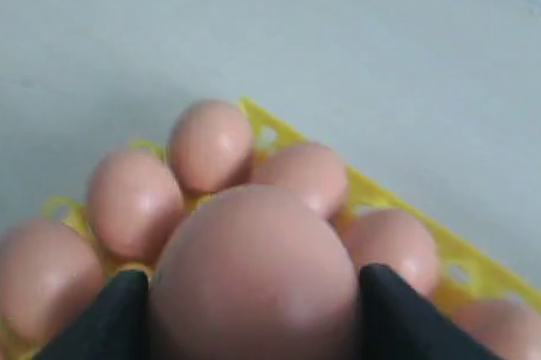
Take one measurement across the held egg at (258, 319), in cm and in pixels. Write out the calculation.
Actual span: about 3.8 cm
Edges: (147, 319), (359, 319)
Span in pixels = 359 - 147 = 212 px
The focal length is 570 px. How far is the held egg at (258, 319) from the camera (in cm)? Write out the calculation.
Distance = focal length * actual span / span in pixels = 570 * 3.8 / 212 = 10.2 cm
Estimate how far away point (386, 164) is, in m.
0.346
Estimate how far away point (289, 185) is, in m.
0.242
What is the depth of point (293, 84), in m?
0.387
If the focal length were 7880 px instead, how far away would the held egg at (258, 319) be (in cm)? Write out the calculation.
Distance = focal length * actual span / span in pixels = 7880 * 3.8 / 212 = 141.2 cm
